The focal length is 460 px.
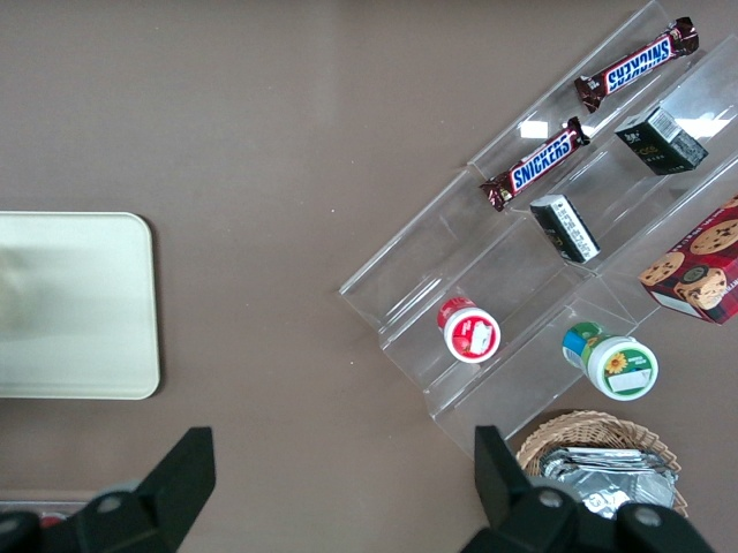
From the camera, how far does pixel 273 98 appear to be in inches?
22.88

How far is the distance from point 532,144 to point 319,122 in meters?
0.27

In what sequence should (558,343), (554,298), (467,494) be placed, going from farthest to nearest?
(467,494), (554,298), (558,343)

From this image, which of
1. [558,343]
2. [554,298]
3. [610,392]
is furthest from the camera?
[554,298]

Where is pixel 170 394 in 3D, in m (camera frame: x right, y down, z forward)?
(-0.288, 0.171, 0.644)

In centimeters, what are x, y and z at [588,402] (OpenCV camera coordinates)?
(29.2, 17.9, 63.3)

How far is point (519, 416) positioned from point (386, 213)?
29.8cm

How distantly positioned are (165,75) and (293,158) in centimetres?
18.9

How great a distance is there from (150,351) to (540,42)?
64.7 centimetres

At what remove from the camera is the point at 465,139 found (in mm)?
581

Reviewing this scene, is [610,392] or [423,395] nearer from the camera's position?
[610,392]

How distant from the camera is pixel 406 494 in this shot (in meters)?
0.66

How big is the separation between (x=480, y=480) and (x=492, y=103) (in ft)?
1.74

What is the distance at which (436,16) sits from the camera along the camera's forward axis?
22.15 inches

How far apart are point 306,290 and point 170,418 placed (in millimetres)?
270

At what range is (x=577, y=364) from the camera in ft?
1.39

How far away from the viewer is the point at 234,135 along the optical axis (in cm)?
58.8

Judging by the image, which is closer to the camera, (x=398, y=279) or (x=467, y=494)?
(x=398, y=279)

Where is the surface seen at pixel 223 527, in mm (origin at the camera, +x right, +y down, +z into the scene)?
(-223, 371, 672)

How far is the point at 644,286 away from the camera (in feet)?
1.49

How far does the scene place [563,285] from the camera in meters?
0.60

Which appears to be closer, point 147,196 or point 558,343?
point 558,343

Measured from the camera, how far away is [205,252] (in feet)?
2.01
